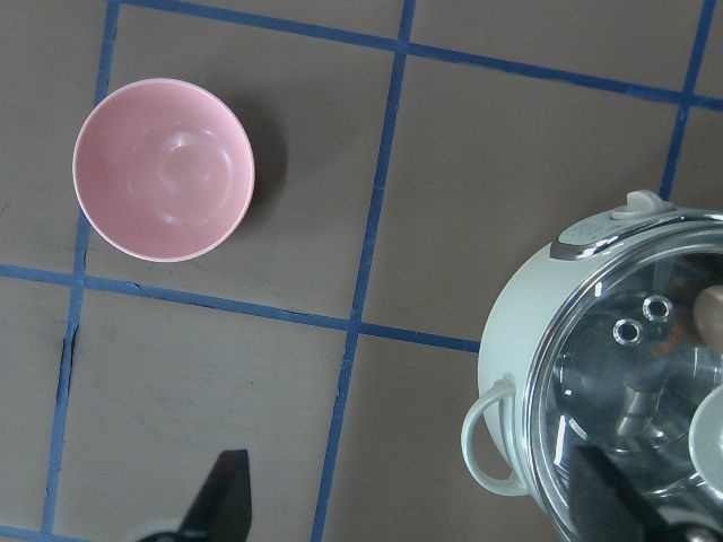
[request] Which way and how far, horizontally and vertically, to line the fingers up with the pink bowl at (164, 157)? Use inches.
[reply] 7.0 left; 4.9 up
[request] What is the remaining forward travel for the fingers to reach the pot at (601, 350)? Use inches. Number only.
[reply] 9.9
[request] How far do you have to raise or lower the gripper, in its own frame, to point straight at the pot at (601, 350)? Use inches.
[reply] 1.2 down
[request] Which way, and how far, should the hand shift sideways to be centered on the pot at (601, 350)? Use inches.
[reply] 6.9 right
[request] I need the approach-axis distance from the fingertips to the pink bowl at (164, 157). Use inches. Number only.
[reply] 11.2
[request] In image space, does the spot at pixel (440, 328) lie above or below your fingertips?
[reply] above
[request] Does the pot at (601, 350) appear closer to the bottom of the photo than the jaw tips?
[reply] no
